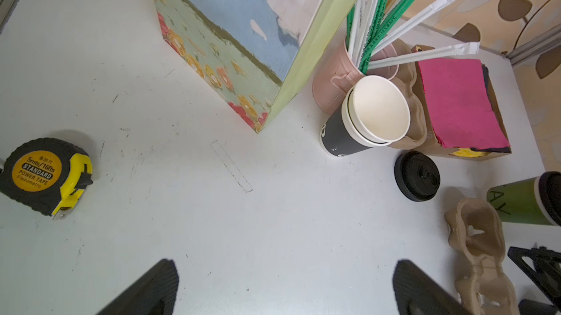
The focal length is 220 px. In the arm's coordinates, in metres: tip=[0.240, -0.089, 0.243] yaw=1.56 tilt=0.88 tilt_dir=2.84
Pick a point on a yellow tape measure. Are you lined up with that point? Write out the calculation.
Yellow tape measure: at (43, 175)
Going straight down, the gripper lands at: (227, 250)
Offset right in the picture ≈ -0.202 m
Offset up in the picture ≈ 0.074 m
Picture right, in the arm's axes = (cos(yaw), sin(yaw)) = (cos(1.56), sin(1.56)) = (0.011, 1.000)
Picture up, in the arm's axes = (-sin(yaw), cos(yaw)) = (-1.000, 0.011)
Move = offset right · picture right + offset up · picture up = -0.202 · (0.011, 1.000) + 0.074 · (-1.000, 0.011) = (-0.076, -0.201) m
New position = tip + move = (0.240, -0.089) + (-0.076, -0.201) = (0.164, -0.290) m
Distance to move = √((-0.076)² + (-0.201)²) = 0.215 m
Lined up (within 0.02 m)? 0.215 ≥ 0.02, so no
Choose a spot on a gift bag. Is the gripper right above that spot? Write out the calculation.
Gift bag: at (237, 34)
Going straight down, the gripper lands at: (227, 250)
Offset right in the picture ≈ -0.023 m (measured parallel to the ground, though from here the point appears right of the landing spot)
Offset up in the picture ≈ 0.196 m
Picture right, in the arm's axes = (cos(yaw), sin(yaw)) = (cos(1.56), sin(1.56)) = (0.011, 1.000)
Picture up, in the arm's axes = (-sin(yaw), cos(yaw)) = (-1.000, 0.011)
Move = offset right · picture right + offset up · picture up = -0.023 · (0.011, 1.000) + 0.196 · (-1.000, 0.011) = (-0.196, -0.021) m
New position = tip + move = (0.240, -0.089) + (-0.196, -0.021) = (0.044, -0.110) m
Distance to move = √((-0.196)² + (-0.021)²) = 0.197 m
Lined up (within 0.02 m)? 0.197 ≥ 0.02, so no
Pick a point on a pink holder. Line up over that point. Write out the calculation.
Pink holder: at (338, 85)
Going straight down, the gripper lands at: (227, 250)
Offset right in the picture ≈ 0.140 m
Offset up in the picture ≈ 0.223 m
Picture right, in the arm's axes = (cos(yaw), sin(yaw)) = (cos(1.56), sin(1.56)) = (0.011, 1.000)
Picture up, in the arm's axes = (-sin(yaw), cos(yaw)) = (-1.000, 0.011)
Move = offset right · picture right + offset up · picture up = 0.140 · (0.011, 1.000) + 0.223 · (-1.000, 0.011) = (-0.221, 0.142) m
New position = tip + move = (0.240, -0.089) + (-0.221, 0.142) = (0.019, 0.053) m
Distance to move = √((-0.221)² + 0.142²) = 0.263 m
Lined up before moving (within 0.02 m)? 0.263 ≥ 0.02, so no
